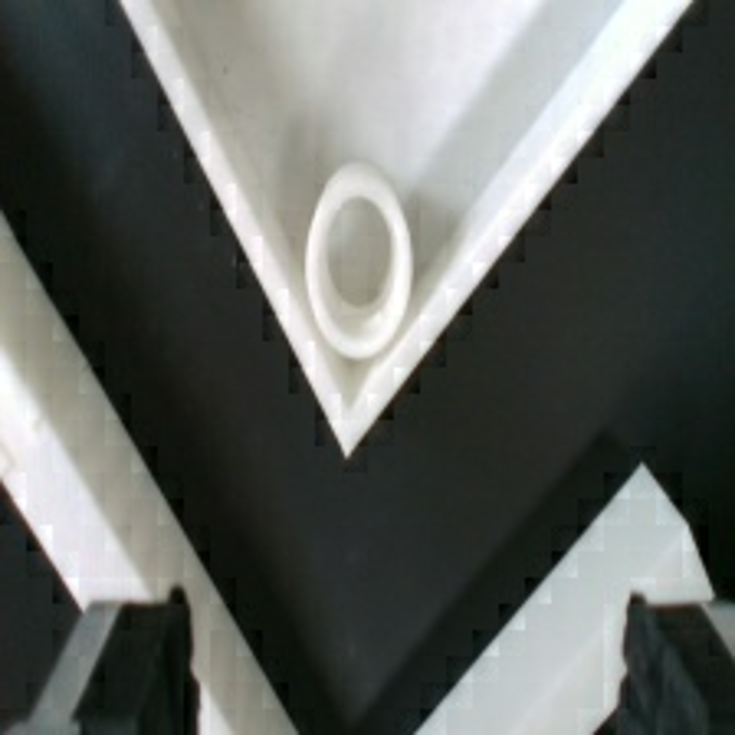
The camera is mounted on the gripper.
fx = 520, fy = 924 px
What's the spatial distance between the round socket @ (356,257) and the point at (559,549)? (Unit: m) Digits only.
0.104
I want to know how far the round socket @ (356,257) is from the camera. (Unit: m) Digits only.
0.184
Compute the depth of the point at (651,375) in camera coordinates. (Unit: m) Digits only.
0.196
